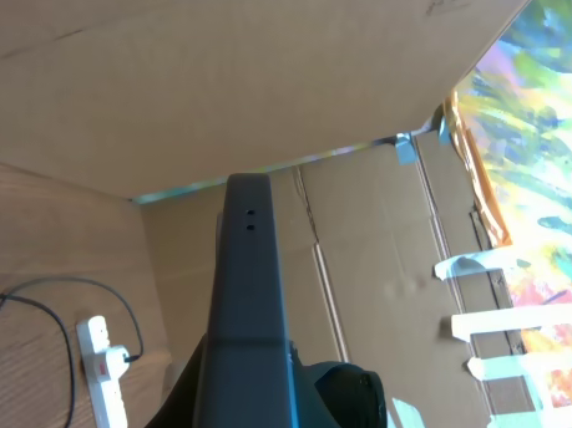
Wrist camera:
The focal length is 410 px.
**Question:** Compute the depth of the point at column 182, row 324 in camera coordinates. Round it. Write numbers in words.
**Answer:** One hundred six centimetres

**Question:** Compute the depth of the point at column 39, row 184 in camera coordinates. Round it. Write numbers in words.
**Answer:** Sixty-four centimetres

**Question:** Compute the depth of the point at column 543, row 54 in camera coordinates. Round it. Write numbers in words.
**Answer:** One hundred eight centimetres

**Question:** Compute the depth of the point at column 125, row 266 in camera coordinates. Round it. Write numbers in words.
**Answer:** Ninety centimetres

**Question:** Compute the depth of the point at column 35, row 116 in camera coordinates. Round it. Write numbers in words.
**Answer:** Forty-six centimetres

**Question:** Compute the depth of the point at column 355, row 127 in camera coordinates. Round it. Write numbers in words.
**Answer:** Ninety centimetres

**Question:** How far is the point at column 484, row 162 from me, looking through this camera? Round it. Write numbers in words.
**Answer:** One hundred five centimetres

